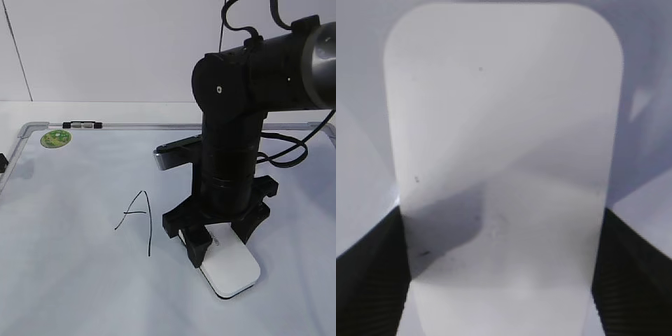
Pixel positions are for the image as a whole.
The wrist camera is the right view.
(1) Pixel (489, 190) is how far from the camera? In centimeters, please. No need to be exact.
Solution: 10 centimeters
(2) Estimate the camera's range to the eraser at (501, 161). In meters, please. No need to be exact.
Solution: 0.10 meters
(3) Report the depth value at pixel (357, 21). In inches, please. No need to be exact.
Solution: 5 inches
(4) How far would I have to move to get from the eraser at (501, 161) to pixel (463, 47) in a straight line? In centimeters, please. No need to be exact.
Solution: 3 centimeters
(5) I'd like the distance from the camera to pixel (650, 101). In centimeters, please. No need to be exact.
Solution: 12 centimeters
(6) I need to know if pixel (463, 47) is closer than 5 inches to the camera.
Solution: yes
